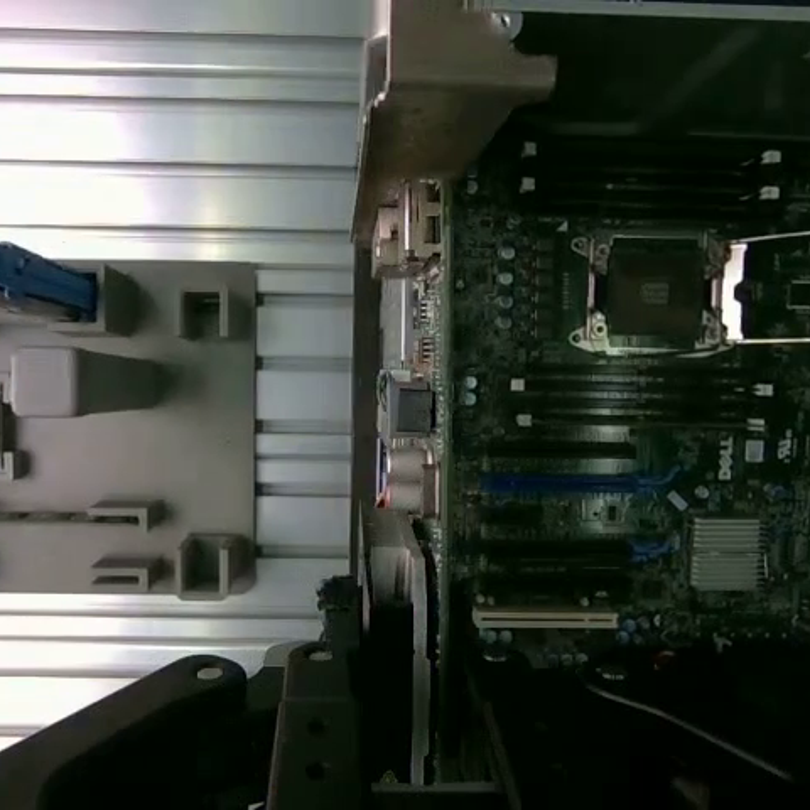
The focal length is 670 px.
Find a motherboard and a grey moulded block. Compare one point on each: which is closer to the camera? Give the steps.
Motherboard: at (650, 321), depth ~ 39.8 cm
Grey moulded block: at (58, 380), depth ~ 27.0 cm
Compare the depths: 27.0 < 39.8
Answer: grey moulded block
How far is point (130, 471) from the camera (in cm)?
41.3
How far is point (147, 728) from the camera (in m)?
0.09
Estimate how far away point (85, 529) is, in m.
0.41
